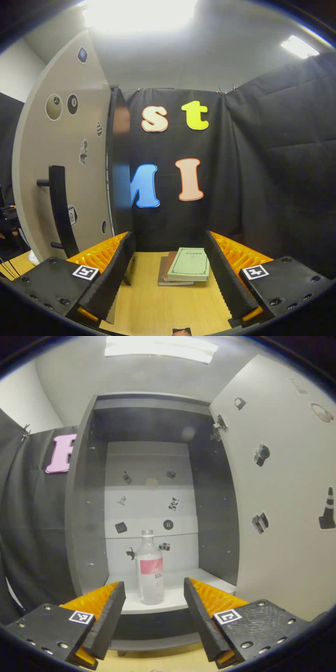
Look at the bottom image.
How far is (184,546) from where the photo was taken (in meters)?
0.555

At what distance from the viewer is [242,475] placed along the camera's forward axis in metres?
0.299

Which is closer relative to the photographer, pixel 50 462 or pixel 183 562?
pixel 183 562

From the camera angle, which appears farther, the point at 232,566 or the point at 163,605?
the point at 232,566

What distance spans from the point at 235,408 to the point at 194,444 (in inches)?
12.74

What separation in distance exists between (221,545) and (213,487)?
208 millimetres

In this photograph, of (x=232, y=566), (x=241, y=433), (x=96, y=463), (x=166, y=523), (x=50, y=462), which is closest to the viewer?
(x=241, y=433)

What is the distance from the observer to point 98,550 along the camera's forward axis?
0.376m

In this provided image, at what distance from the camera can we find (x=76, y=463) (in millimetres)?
243

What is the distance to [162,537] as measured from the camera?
543mm

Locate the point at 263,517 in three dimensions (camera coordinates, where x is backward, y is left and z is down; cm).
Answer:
(-24.4, -18.6, 2.9)

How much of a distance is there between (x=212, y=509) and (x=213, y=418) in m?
0.341

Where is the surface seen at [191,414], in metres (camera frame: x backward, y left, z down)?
(-0.399, -0.084, -0.329)

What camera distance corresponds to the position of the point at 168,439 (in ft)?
2.018

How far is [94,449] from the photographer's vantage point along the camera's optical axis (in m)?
0.372

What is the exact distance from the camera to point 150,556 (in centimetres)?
29.4

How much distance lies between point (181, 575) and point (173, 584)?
0.086 m

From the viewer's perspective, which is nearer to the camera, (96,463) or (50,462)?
(96,463)

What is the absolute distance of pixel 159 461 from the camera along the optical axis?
619mm

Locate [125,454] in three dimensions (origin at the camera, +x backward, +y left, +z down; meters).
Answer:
(-0.591, 0.178, -0.245)

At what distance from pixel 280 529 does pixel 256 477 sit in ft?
0.406

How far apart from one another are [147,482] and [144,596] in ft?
1.504

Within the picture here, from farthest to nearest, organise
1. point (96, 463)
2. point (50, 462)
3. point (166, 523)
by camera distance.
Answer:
point (50, 462) > point (166, 523) > point (96, 463)
